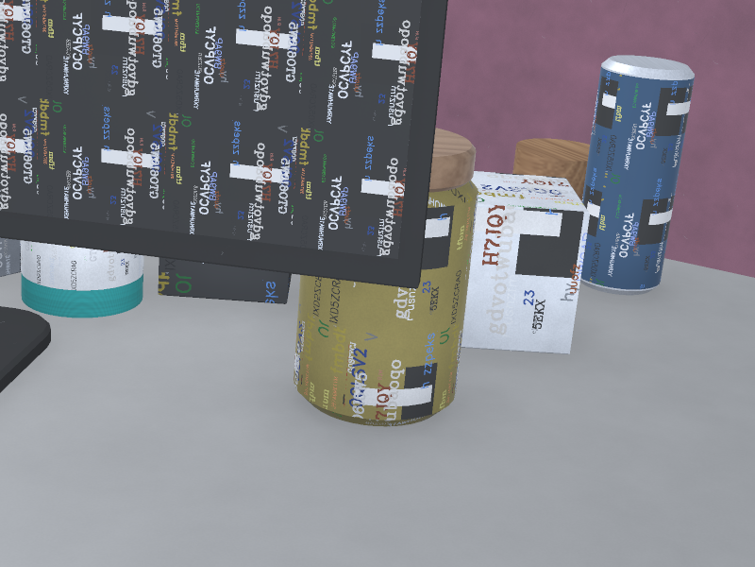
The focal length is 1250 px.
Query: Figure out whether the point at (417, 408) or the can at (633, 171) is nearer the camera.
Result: point at (417, 408)
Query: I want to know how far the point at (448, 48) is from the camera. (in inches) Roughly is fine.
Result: 49
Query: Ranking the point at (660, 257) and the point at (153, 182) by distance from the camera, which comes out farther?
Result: point at (660, 257)
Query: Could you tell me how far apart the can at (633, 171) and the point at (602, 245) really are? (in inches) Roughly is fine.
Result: 2
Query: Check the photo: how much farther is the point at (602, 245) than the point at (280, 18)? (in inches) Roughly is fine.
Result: 11
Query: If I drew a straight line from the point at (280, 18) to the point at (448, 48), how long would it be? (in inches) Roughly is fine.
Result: 31
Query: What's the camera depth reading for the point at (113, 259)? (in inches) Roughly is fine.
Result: 25
